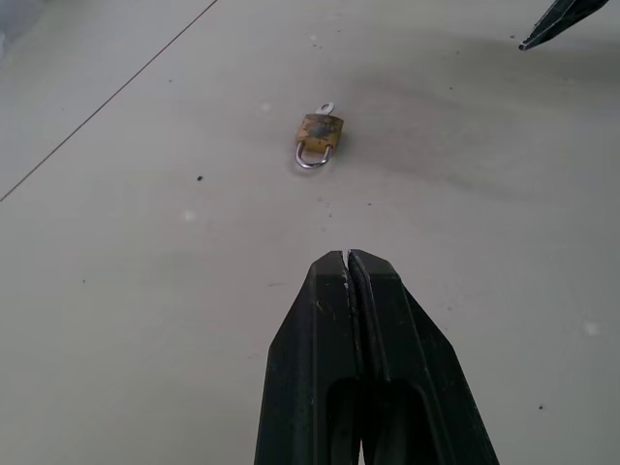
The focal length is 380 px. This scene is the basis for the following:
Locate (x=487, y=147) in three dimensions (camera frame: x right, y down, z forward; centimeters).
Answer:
(10.6, -5.1, 22.6)

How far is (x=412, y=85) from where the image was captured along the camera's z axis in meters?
0.26

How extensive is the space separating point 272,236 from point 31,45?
0.27 metres

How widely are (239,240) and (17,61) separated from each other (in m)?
0.25

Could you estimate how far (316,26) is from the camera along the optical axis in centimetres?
30.2

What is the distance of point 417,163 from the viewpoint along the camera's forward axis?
22.0 centimetres

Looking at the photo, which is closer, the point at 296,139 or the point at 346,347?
the point at 346,347

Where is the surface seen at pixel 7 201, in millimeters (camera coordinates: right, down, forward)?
(-168, -18, 209)

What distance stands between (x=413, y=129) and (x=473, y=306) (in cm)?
11.7

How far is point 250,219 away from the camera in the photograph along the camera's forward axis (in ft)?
0.65

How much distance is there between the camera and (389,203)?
8.04 inches

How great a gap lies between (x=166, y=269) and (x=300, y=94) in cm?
14.6

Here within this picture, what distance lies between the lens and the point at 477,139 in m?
0.23

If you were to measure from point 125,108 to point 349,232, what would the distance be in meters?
0.17

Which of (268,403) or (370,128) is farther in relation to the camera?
(370,128)

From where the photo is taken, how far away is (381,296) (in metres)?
0.07

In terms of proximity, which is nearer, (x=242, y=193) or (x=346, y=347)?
(x=346, y=347)

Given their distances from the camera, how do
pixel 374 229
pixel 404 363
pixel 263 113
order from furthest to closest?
pixel 263 113, pixel 374 229, pixel 404 363

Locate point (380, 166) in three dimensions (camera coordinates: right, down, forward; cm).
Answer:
(4.0, -3.9, 21.9)

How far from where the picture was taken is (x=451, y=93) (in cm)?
25.3

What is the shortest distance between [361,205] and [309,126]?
5.9 centimetres

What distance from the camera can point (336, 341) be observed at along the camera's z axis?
0.207 feet

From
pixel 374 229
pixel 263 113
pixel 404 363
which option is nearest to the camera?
pixel 404 363
